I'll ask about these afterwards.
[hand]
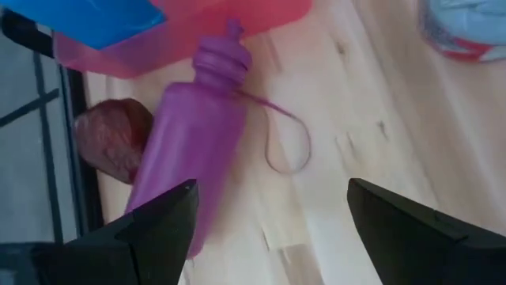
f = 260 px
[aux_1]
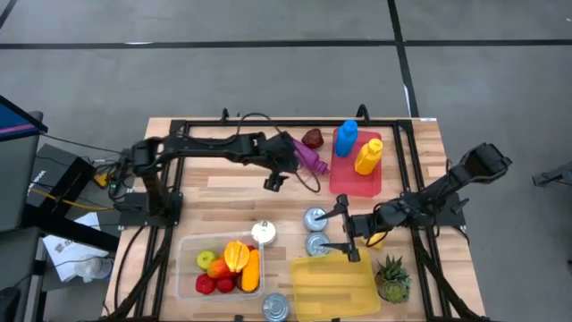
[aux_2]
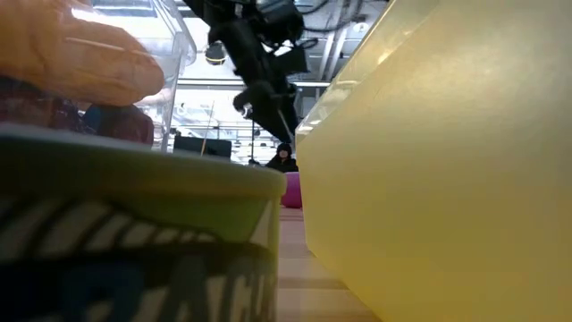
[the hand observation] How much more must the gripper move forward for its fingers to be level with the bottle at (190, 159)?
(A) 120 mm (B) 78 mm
(B)

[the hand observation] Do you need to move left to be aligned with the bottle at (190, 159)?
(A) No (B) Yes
(B)

